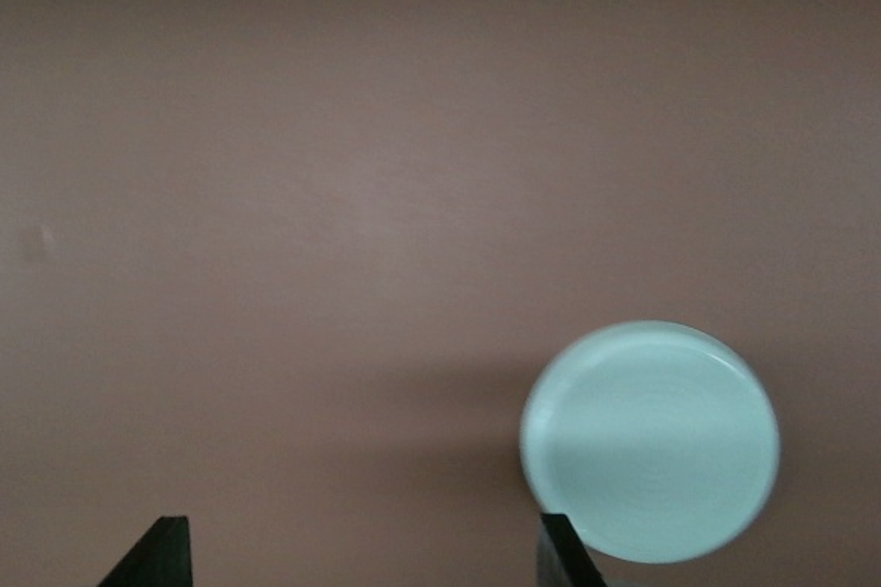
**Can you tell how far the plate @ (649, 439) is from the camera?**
I'd estimate 40 centimetres.

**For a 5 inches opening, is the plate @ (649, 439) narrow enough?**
Nope

